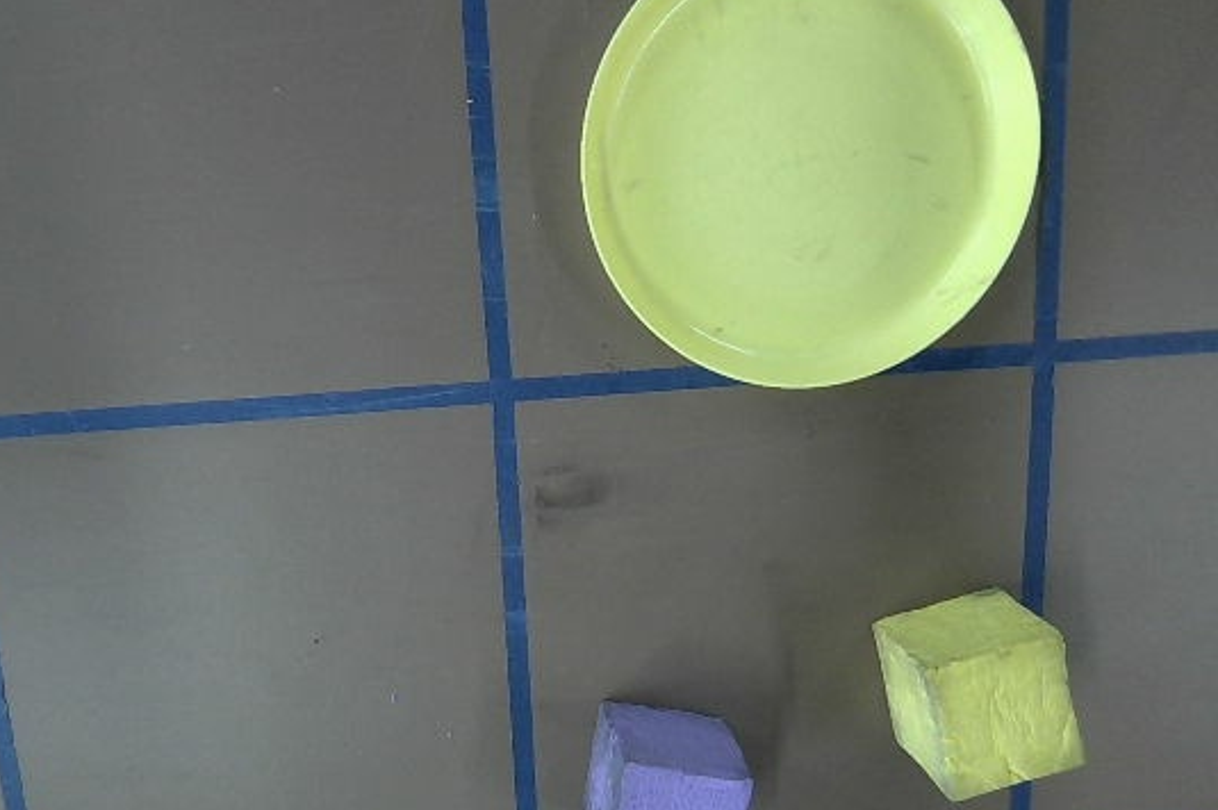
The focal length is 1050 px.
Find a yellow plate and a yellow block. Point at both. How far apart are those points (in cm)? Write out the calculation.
Yellow plate: at (809, 167), depth ≈ 43.3 cm
Yellow block: at (980, 690), depth ≈ 42.6 cm
Gap across the image ≈ 22.4 cm
Depth gap = 43.3 - 42.6 = 0.7 cm
Straight-line distance = √(gap across the image² + depth gap²) = √(22.4² + 0.7²) = 22.4 cm
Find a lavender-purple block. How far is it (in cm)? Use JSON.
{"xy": [670, 802], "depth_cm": 43.1}
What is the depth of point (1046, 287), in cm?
44.9
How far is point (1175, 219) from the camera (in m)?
0.443
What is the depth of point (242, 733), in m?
0.491
